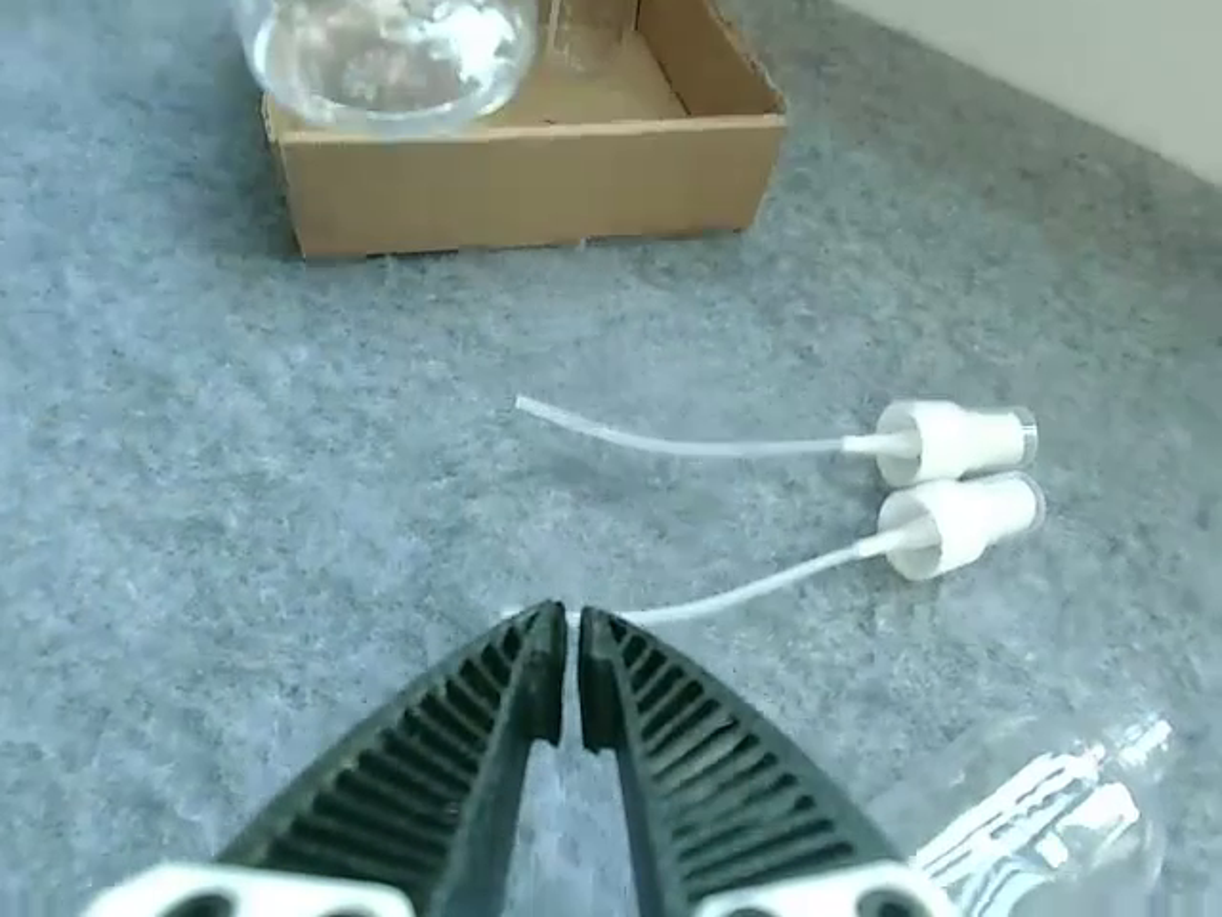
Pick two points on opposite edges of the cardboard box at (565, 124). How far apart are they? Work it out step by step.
Physical span ≈ 15.4 cm
Edge pixels: (271, 145), (781, 109)
Apparent span = √((781 - 271)² + (145 - 109)²) = 511 px
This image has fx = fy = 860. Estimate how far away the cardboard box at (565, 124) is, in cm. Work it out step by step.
Distance = focal length × physical span / apparent span = 860 × 15.4 / 511 = 25.9 cm
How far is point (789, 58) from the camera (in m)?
0.378
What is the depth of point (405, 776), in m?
0.091
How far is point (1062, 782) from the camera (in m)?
0.198
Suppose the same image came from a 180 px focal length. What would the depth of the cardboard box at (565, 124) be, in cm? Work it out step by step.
Distance = focal length × physical span / apparent span = 180 × 15.4 / 511 = 5.4 cm
